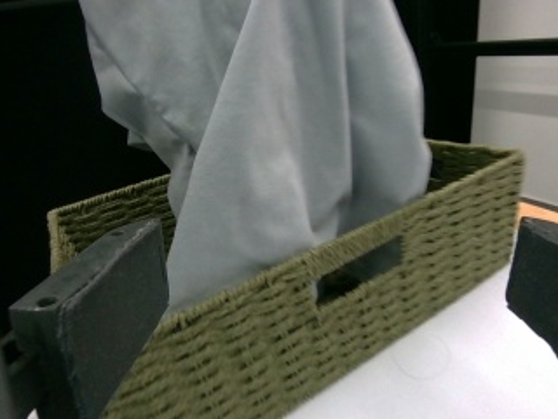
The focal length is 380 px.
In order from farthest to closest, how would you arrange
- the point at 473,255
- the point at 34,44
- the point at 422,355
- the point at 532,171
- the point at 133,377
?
the point at 532,171 → the point at 34,44 → the point at 473,255 → the point at 422,355 → the point at 133,377

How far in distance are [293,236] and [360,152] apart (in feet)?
0.253

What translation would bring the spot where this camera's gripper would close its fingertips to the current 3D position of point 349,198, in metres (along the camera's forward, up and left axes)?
(0.158, 0.017, -0.035)

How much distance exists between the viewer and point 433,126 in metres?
1.401

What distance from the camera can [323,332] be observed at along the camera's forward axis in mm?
263

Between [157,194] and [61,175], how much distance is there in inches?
15.43

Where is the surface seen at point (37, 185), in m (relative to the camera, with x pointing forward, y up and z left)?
(0.704, 0.042, 0.431)

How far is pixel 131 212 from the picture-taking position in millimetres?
425

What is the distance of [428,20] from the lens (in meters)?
1.241

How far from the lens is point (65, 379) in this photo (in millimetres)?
63

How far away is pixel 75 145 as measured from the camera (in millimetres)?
717

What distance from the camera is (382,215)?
278mm

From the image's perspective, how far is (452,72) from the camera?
1.283 metres

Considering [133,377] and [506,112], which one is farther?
[506,112]

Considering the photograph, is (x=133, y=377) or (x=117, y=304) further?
(x=133, y=377)

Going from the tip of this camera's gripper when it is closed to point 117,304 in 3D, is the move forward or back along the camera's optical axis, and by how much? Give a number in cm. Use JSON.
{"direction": "back", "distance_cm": 3.6}

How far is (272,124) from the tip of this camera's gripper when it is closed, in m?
0.124

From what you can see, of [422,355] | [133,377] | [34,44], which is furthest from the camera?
[34,44]

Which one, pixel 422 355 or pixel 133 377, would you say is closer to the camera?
pixel 133 377

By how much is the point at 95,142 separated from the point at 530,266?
0.776m

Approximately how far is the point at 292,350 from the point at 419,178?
0.487 ft

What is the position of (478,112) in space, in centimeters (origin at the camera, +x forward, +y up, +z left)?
(147.0, 39.0, -80.6)

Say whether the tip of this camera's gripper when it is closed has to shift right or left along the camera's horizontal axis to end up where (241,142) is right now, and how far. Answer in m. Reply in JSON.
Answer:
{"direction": "left", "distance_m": 0.037}

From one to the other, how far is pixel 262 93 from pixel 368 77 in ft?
0.244

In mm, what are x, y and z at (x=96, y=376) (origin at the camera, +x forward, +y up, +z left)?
(69, -30, 32)

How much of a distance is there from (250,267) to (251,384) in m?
0.080

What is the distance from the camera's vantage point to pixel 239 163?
0.216 metres
